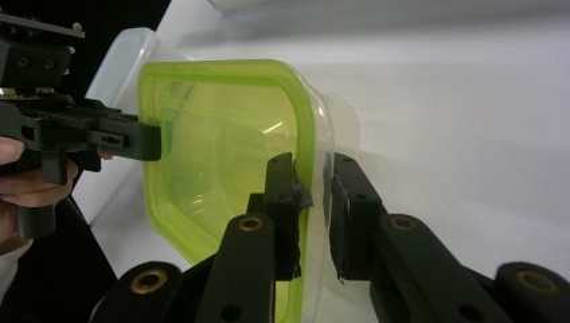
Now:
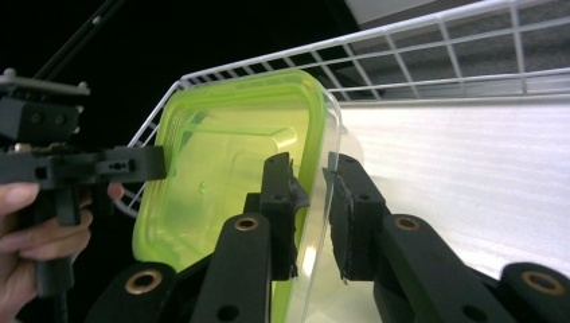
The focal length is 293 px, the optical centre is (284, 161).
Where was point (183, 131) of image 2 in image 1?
moved
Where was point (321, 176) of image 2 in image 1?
moved
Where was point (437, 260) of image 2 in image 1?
on the gripper
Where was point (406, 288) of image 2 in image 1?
on the gripper
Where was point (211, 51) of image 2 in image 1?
out of view
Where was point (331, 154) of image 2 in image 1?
moved
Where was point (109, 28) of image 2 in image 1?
out of view
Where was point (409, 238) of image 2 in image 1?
on the gripper
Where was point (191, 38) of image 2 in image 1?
out of view
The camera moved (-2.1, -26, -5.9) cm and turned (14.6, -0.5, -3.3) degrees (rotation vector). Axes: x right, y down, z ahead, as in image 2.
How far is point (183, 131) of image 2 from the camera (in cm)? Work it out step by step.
In image 1: it moved, so can't triangulate
Depth by eye ≈ 20.0 cm
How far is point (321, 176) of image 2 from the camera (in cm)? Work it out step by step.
In image 1: it moved, so can't triangulate
Depth by eye ≈ 9.7 cm
